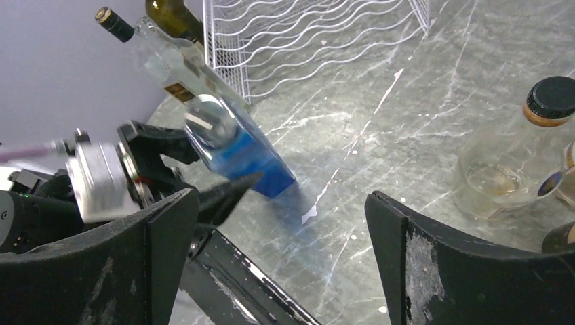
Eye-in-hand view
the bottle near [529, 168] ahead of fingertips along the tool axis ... 3 in
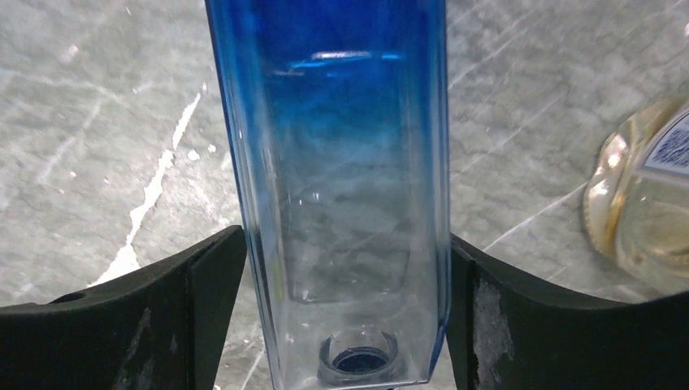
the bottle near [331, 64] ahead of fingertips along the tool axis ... 2 in
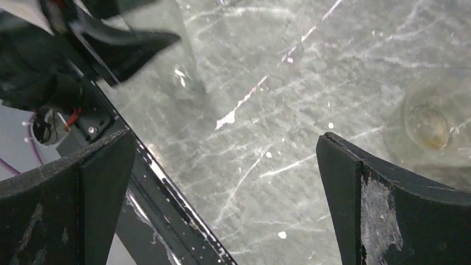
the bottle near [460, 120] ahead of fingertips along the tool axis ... 6 in
